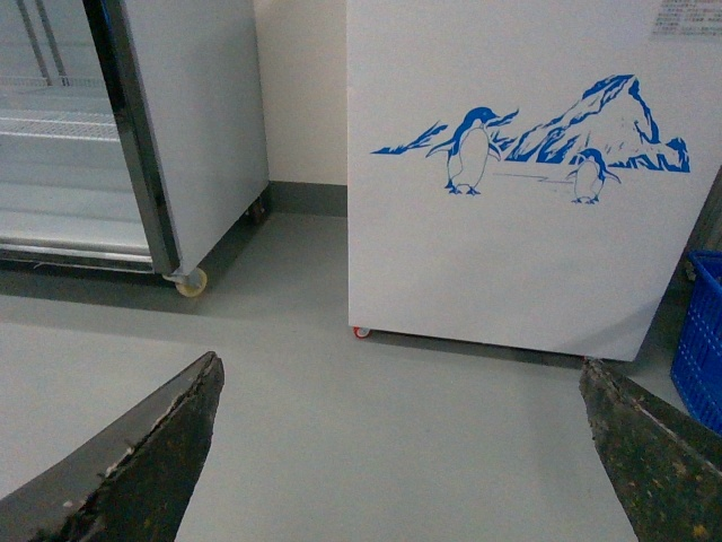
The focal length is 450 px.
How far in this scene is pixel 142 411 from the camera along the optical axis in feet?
0.253

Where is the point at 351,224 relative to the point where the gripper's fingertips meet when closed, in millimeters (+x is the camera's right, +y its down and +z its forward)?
(-23, -105, 614)

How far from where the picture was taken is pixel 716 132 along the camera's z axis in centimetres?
54.8

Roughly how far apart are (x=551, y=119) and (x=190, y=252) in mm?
649

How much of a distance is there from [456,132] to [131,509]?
2.001 ft

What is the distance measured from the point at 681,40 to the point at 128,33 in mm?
721

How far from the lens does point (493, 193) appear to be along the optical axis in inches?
25.33

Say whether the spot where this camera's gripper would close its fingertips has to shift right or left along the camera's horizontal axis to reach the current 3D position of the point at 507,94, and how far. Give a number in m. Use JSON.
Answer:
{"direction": "right", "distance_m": 0.178}

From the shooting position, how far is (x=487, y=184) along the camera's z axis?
638 millimetres

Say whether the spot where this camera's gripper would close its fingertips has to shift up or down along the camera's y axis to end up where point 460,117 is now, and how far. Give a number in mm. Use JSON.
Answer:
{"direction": "up", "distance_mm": 233}

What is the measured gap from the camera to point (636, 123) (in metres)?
0.560

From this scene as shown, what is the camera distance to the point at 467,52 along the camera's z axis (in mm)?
558

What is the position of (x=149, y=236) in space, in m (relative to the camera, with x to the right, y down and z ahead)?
(-0.372, -0.071, 0.789)

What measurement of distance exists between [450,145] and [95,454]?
612 mm

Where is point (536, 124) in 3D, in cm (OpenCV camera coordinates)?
(22.9, -19.8, 58.3)

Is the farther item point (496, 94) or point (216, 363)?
point (496, 94)

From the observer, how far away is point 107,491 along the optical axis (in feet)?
0.204

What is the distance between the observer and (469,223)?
67.6 centimetres

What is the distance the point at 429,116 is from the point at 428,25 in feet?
0.358

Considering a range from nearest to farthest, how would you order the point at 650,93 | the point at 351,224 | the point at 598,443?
1. the point at 598,443
2. the point at 650,93
3. the point at 351,224

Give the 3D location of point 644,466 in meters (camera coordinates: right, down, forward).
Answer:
(0.051, 0.034, 0.079)

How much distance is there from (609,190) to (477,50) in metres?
0.259

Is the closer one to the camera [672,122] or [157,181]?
[672,122]

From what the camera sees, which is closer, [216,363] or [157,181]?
[216,363]

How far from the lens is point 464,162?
62.8cm

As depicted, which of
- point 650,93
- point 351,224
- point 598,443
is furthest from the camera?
point 351,224

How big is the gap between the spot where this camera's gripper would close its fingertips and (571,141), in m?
0.587
